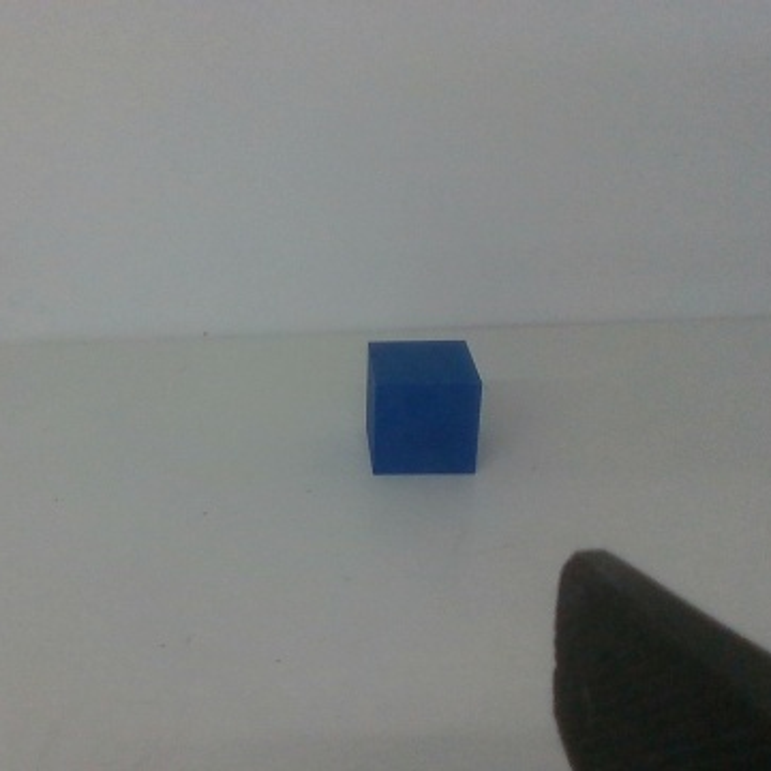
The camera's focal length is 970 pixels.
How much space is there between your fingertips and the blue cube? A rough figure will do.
Close to 362 millimeters.

